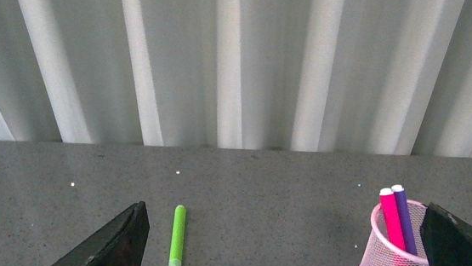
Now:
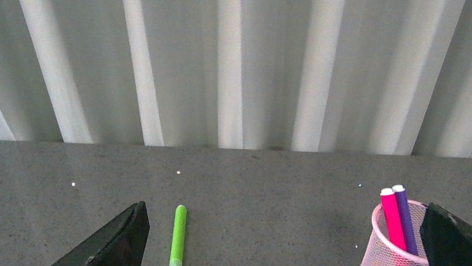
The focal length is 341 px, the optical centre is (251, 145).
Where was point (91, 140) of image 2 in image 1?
[90, 140]
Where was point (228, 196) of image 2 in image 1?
[227, 196]
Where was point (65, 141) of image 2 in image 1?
[65, 141]
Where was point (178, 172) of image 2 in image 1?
[177, 172]
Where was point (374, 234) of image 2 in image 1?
[373, 233]
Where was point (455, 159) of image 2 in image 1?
[454, 158]
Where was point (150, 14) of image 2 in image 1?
[149, 14]
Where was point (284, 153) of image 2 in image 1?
[283, 152]
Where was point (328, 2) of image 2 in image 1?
[327, 2]
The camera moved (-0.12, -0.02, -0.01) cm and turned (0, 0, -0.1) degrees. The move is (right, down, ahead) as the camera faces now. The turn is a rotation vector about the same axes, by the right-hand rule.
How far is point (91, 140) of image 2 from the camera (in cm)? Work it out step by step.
In image 1: (90, 140)
Lens distortion: small
With the camera's turn undone = (90, 140) rotated by (0, 0, 0.1) degrees = (90, 140)
Disparity in x = 90 - 91 = -1 px, too small to triangulate
Depth by eye ≈ 64.5 cm
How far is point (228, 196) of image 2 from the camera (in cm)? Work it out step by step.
In image 1: (227, 196)
Lens distortion: small
With the camera's turn undone = (227, 196) rotated by (0, 0, 0.1) degrees = (227, 196)
Disparity in x = 227 - 228 = -1 px, too small to triangulate
Depth by eye ≈ 53.8 cm
